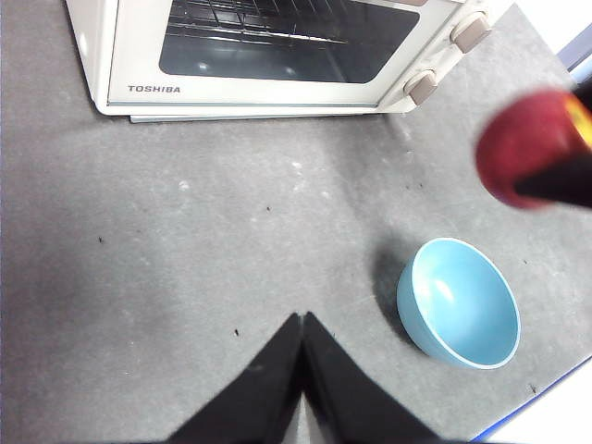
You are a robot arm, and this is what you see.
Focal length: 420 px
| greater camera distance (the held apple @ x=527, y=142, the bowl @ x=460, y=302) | the bowl |
